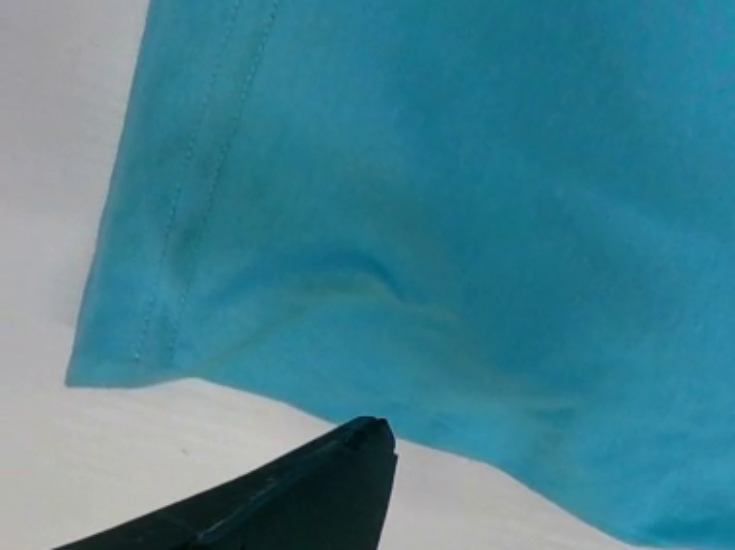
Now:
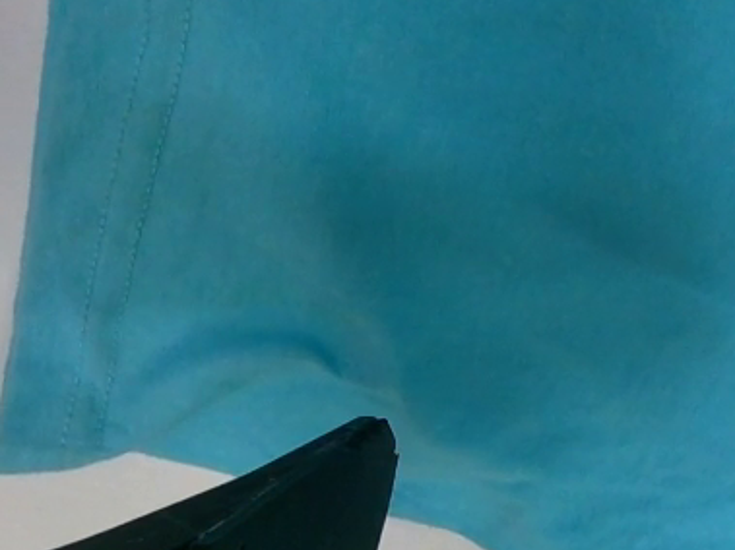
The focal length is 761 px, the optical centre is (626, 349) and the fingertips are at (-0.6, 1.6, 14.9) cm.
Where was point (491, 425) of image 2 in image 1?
[537, 352]
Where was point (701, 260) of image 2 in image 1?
[732, 202]
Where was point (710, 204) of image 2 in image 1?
out of view
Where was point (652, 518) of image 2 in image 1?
[680, 452]
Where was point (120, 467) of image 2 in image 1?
[183, 390]
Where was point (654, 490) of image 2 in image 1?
[683, 425]
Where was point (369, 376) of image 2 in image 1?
[428, 300]
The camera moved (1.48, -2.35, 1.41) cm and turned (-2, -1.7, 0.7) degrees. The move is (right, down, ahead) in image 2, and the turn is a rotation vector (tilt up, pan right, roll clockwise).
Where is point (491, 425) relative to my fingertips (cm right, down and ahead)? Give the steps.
Same point in image 1: (537, 352)
Lens distortion: small
Without the rotation = (537, 352) rotated by (2, 1.7, -0.7) degrees = (560, 326)
Disparity in y = 326 - 425 = -99 px
Pixels from centre = 326 - 349 = -23 px
Depth = (focal length * move down - pixels from centre * move ahead) / disparity = (761 * (-2.35) - (-23) * 1.41) / (-99) = (-1788.35 - (-32.43)) / (-99) = -1755.92 / (-99) = 17.7 cm
Right of the camera = (x - centre x) * depth / focal length = (491 - 626) * 17.7 / 761 = -3.1 cm
Down from the camera = (y - centre y) * depth / focal length = (425 - 349) * 17.7 / 761 = 1.8 cm
Offset = (right, down, depth) - fingertips = (-3.1, 1.8, 17.7) - (-0.6, 1.6, 14.9) = (-2.5, 0.2, 2.8) cm
Between the fingers? no
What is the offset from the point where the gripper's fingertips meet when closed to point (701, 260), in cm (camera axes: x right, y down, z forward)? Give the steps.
Same point in image 1: (732, 202)
Lens distortion: small
Without the rotation = (732, 202) rotated by (2, 1.7, -0.7) degrees = (754, 172)
Disparity in y = 172 - 260 = -88 px
Pixels from centre = 172 - 349 = -177 px
Depth = (focal length * move down - pixels from centre * move ahead) / disparity = (761 * (-2.35) - (-177) * 1.41) / (-88) = (-1788.35 - (-249.57)) / (-88) = -1538.78 / (-88) = 17.5 cm
Right of the camera = (x - centre x) * depth / focal length = (701 - 626) * 17.5 / 761 = 1.7 cm
Down from the camera = (y - centre y) * depth / focal length = (260 - 349) * 17.5 / 761 = -2.0 cm
Offset = (right, down, depth) - fingertips = (1.7, -2.0, 17.5) - (-0.6, 1.6, 14.9) = (2.3, -3.6, 2.6) cm
Between the fingers? no
